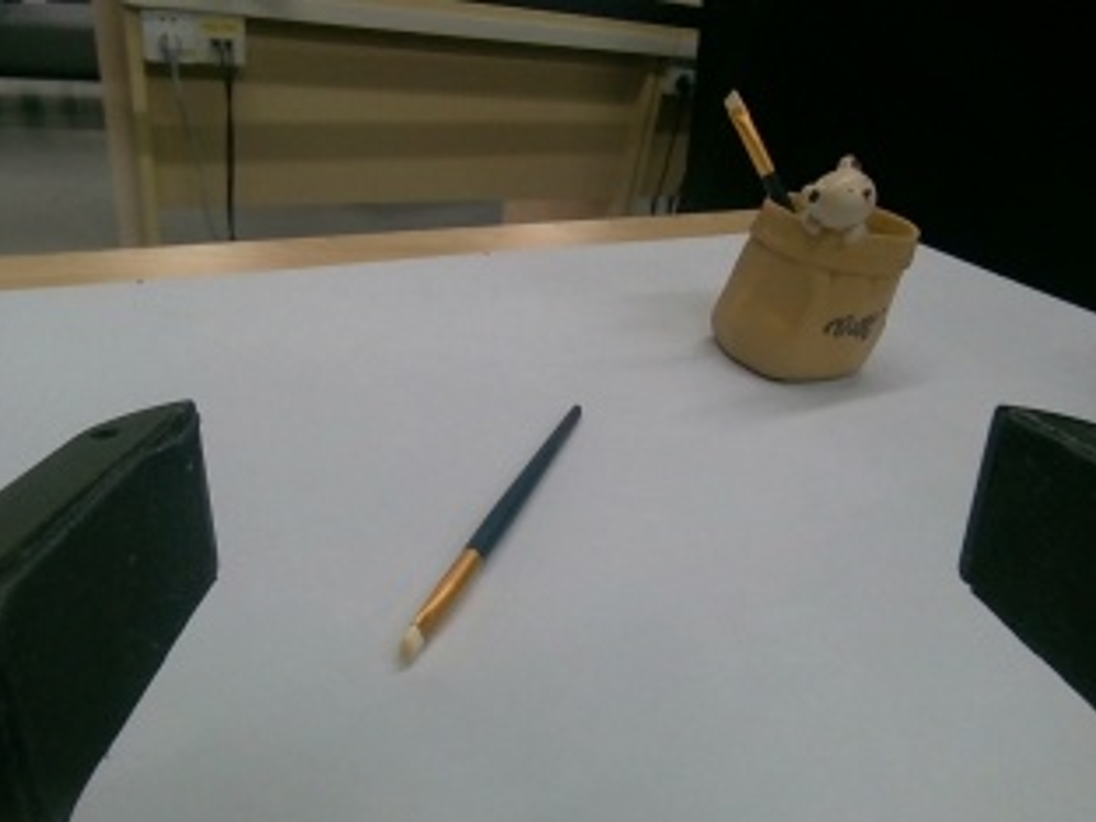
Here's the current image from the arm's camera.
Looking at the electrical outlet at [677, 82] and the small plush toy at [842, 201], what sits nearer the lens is the small plush toy.
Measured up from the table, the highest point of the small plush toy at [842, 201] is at one hundred one millimetres.
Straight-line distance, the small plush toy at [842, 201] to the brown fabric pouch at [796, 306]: fifty-two millimetres.
